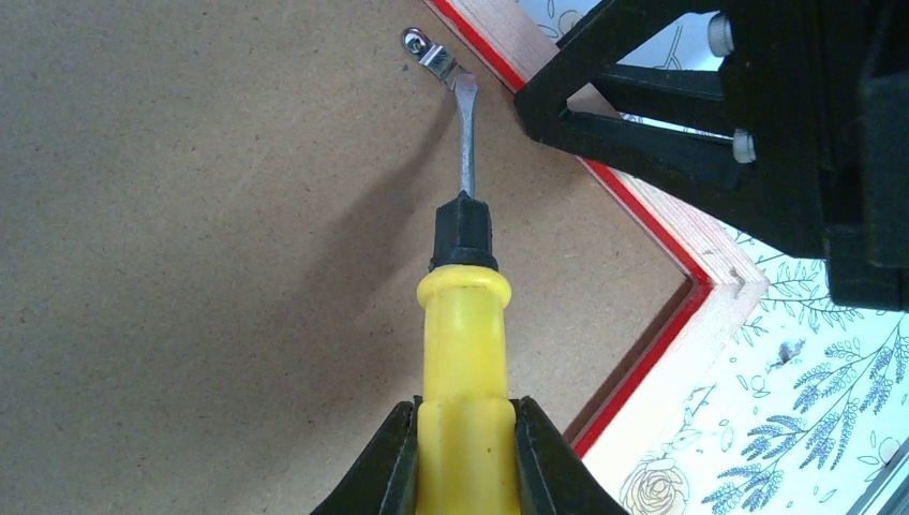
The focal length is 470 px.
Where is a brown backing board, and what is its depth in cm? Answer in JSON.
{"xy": [228, 177], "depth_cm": 12.1}
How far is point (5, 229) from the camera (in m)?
0.110
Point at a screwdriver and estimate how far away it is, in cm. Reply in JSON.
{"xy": [465, 415], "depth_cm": 7.7}
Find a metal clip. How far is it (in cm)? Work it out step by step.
Pixel: (430, 54)
Opposite edges: (403, 31), (456, 76)
Apparent size = sqrt((456 - 403)**2 + (76 - 31)**2) = 70 px
True size ~ 1.9 cm
Distance = focal length * true size / apparent size = 470 * 1.9 / 70 = 12.8 cm
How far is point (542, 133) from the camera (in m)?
0.132
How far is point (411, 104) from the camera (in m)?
0.131
